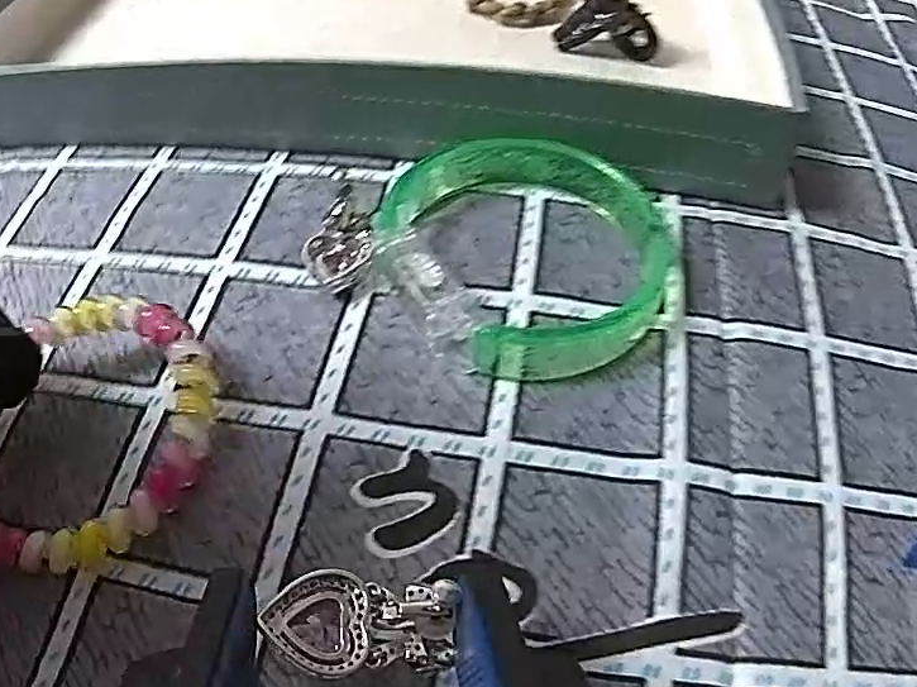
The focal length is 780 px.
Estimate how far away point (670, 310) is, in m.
0.181
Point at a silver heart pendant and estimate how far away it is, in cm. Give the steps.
Position in the image: (318, 621)
Edge pixels: (291, 583), (362, 665)
Apparent size = sqrt((362 - 291)**2 + (665 - 583)**2) = 108 px
Real size ~ 1.9 cm
Depth = focal length * real size / apparent size = 780 * 1.9 / 108 = 13.7 cm
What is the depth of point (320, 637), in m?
0.132
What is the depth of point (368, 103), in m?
0.207
